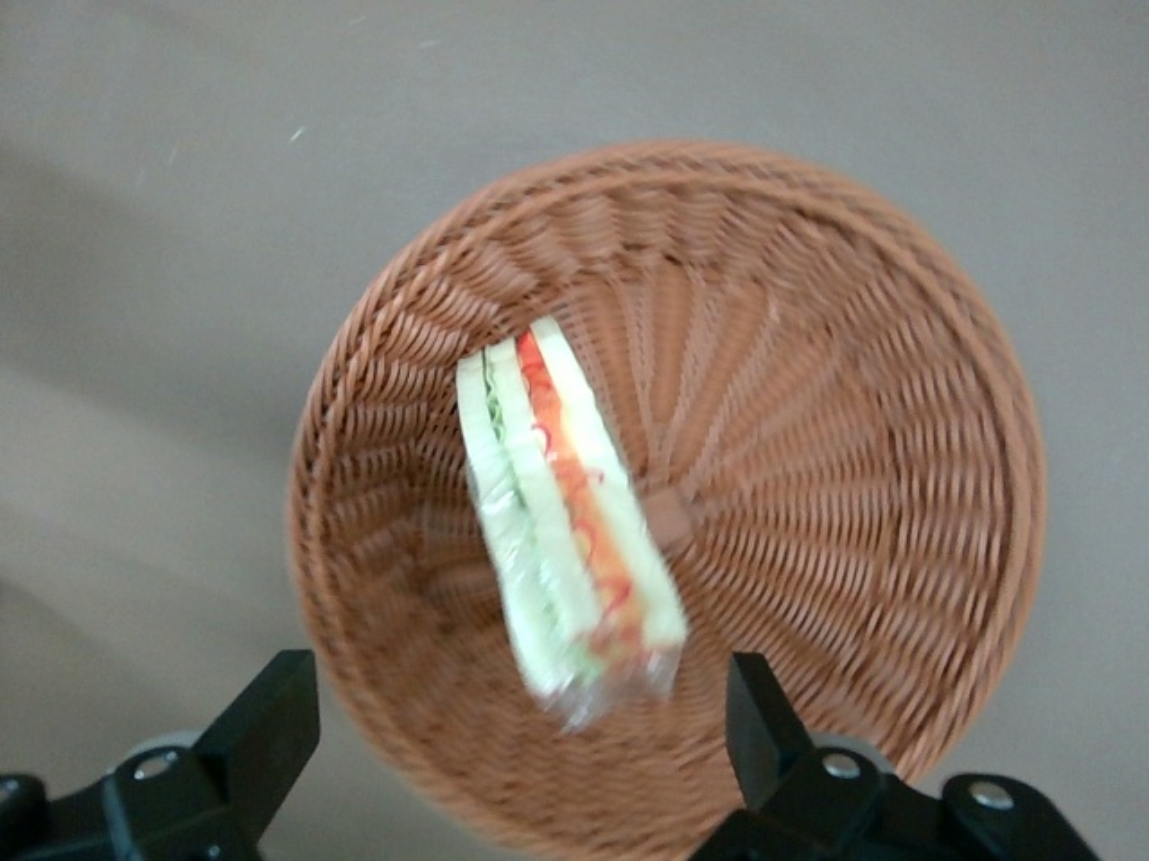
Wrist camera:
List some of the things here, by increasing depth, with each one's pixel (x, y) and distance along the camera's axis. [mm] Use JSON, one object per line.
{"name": "wrapped sandwich", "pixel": [595, 619], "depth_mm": 196}
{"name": "brown wicker basket", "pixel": [833, 433], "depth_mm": 305}

